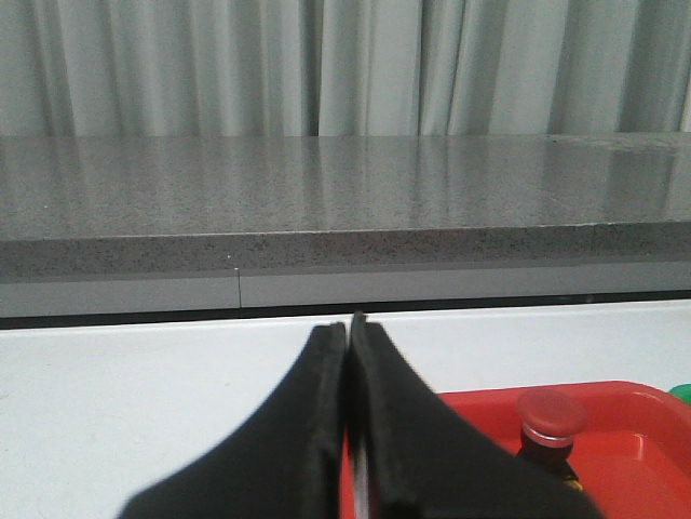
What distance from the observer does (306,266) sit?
22.01 inches

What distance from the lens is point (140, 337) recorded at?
53.2 centimetres

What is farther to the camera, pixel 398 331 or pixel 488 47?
pixel 488 47

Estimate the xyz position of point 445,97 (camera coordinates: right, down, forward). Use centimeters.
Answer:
(19.5, -27.0, 104.5)

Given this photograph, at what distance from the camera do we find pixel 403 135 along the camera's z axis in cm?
105.4

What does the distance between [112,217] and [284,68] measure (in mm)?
529

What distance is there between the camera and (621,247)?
583 mm

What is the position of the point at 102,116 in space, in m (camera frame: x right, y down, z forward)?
(-0.470, -0.229, 1.027)

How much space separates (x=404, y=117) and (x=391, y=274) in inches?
21.11

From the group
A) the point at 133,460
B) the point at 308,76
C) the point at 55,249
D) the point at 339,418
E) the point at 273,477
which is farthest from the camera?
the point at 308,76

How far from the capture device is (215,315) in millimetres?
580

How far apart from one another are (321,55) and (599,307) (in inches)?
26.47

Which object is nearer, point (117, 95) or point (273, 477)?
point (273, 477)

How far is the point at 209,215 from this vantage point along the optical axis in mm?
595

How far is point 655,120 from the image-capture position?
3.484ft

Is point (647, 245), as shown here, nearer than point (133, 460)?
No

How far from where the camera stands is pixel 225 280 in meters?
0.562

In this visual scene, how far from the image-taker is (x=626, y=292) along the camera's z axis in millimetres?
622

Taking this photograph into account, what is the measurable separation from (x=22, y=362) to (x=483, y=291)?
471 millimetres

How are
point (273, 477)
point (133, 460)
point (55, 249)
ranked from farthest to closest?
point (55, 249), point (133, 460), point (273, 477)

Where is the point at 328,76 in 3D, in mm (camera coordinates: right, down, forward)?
(-34, -301, 1005)

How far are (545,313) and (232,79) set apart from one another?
708mm

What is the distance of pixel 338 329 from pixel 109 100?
1.053m
